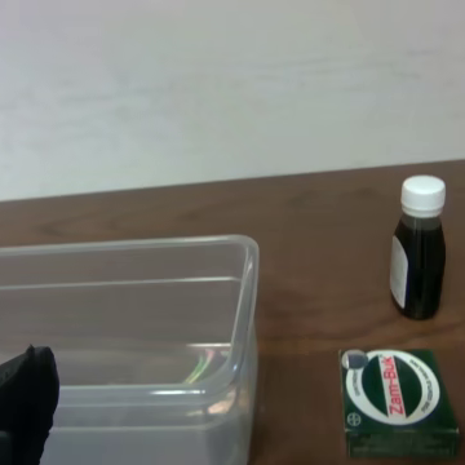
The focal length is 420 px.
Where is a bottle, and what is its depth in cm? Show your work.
Pixel: (419, 249)
Opposite edges: (392, 247), (444, 247)
Size in pixels = 444 - 392 = 52 px
True size: about 3.8 cm
Depth = focal length * true size / size in pixels = 420 * 3.8 / 52 = 30.7 cm
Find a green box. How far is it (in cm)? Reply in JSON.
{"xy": [397, 397], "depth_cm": 25.2}
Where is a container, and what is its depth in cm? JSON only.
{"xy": [60, 322], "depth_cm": 33.9}
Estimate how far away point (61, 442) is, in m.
0.222
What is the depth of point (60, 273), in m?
0.316
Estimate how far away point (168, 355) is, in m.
0.335
